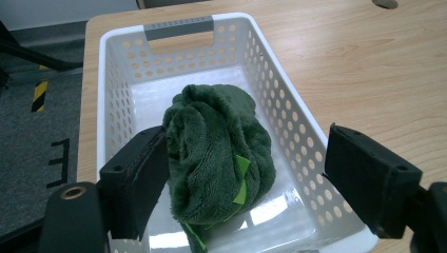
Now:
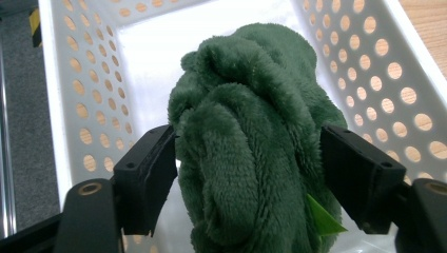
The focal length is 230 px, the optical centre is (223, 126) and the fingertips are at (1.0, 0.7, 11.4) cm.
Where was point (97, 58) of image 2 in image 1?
[119, 96]
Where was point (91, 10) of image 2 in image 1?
[119, 70]
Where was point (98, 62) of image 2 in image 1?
[120, 99]
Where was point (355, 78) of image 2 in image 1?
[282, 125]
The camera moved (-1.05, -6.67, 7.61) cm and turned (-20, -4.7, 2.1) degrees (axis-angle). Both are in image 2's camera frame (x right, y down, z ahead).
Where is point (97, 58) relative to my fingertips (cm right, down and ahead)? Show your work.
In image 1: (119, 96)
Lens distortion: small
Without the rotation = (119, 96) rotated by (20, 4.7, -2.1) degrees = (128, 13)
Parallax in y = 13 - 58 = -45 px
Pixels from centre = 13 - 126 = -113 px
Depth = (focal length * move down - pixels from centre * move ahead) / parallax = (230 * (-6.67) - (-113) * 7.61) / (-45) = (-1534.1 - (-859.93)) / (-45) = -674.17 / (-45) = 15.0 cm
Right of the camera: about -8.4 cm
Down from the camera: about -4.5 cm
From the fingertips = (right, down, depth) - fingertips = (-8.4, -4.5, 15.0) - (1.0, 0.7, 11.4) = (-9.4, -5.2, 3.6) cm
Is that point where the fingertips would close? no
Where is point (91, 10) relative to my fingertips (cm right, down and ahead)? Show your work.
In image 1: (119, 70)
Lens distortion: small
Without the rotation = (119, 70) rotated by (20, 4.7, -2.1) degrees = (123, -19)
Parallax in x = 123 - 91 = 32 px
Pixels from centre = 123 - 223 = -100 px
Depth = (focal length * move right - pixels from centre * move ahead) / parallax = (230 * (-1.05) - (-100) * 7.61) / 32 = (-241.5 - (-761)) / 32 = 519.5 / 32 = 16.2 cm
Right of the camera: about -9.5 cm
Down from the camera: about -8.3 cm
From the fingertips = (right, down, depth) - fingertips = (-9.5, -8.3, 16.2) - (1.0, 0.7, 11.4) = (-10.5, -9.0, 4.8) cm
Is that point where the fingertips would close? no
